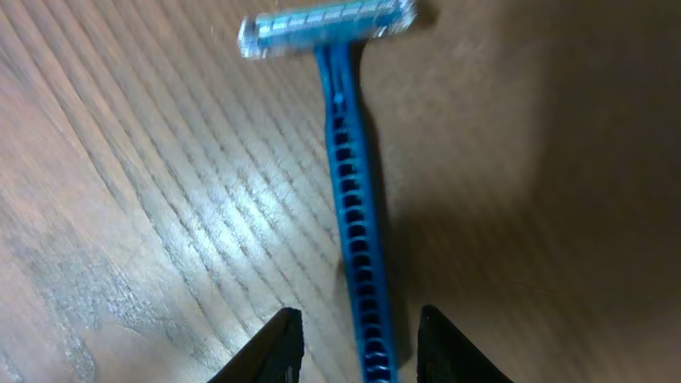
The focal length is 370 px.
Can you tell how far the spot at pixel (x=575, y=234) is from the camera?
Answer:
10.3 cm
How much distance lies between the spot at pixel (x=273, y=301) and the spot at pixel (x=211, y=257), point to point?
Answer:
2.5 cm
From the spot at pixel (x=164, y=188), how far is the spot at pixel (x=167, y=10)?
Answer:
5.5 cm
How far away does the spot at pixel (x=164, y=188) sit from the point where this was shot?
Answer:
12.0 cm
